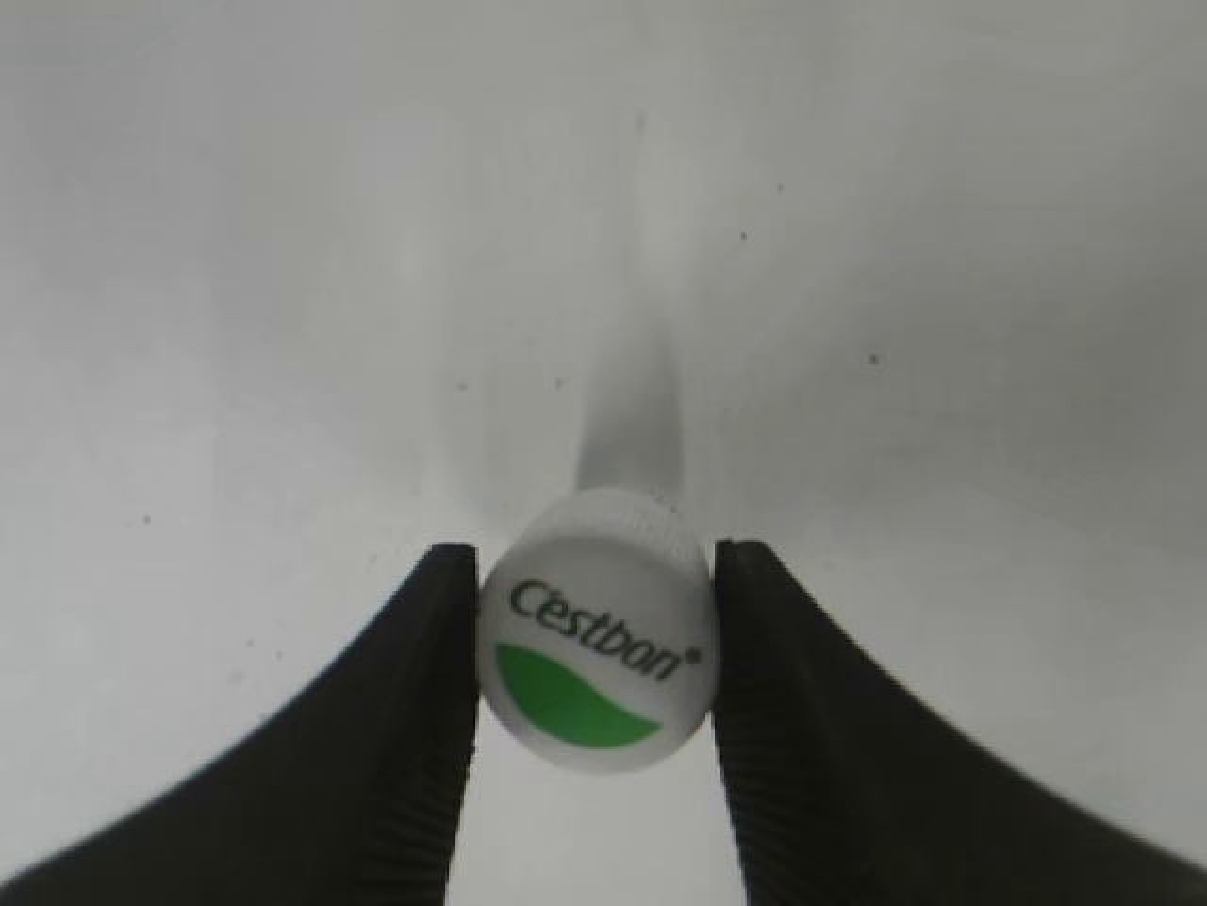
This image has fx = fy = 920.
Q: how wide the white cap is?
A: 1.1 inches
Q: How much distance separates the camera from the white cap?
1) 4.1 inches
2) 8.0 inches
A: 1
